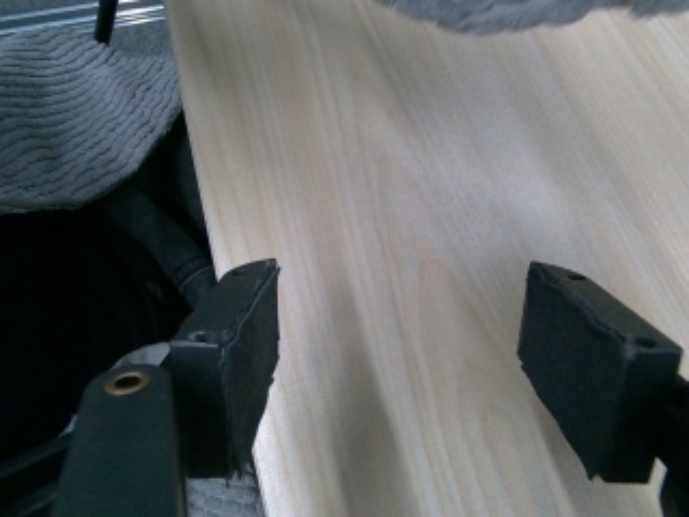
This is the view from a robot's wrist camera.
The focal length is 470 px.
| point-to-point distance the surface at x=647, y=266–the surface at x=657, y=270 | 0.4 cm |
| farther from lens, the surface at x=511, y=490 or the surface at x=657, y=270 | The surface at x=657, y=270 |
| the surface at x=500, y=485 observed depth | 13.3 cm |
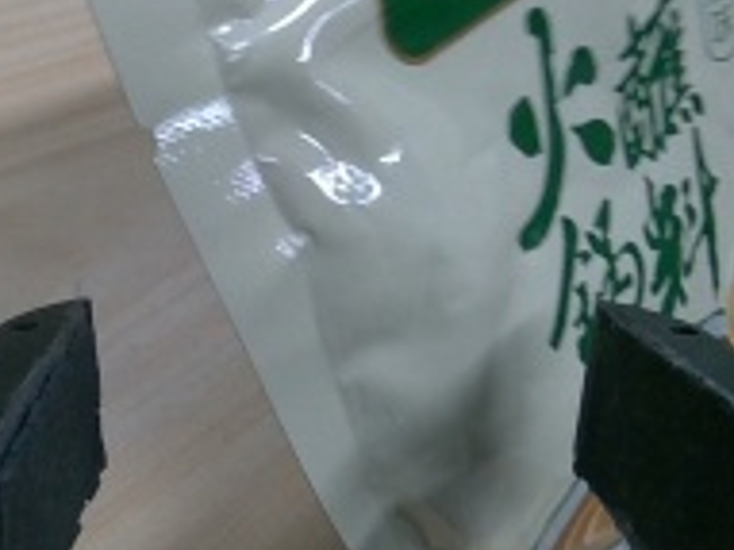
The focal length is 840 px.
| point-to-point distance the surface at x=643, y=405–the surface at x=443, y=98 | 4.0 cm |
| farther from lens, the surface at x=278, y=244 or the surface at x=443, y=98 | The surface at x=443, y=98 |
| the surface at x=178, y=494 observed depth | 15.1 cm |
